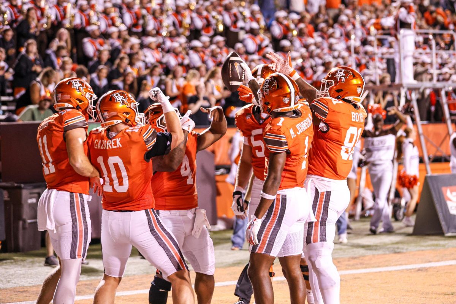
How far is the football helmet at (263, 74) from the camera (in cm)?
1225.0
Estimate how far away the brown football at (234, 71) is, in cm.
1183.6
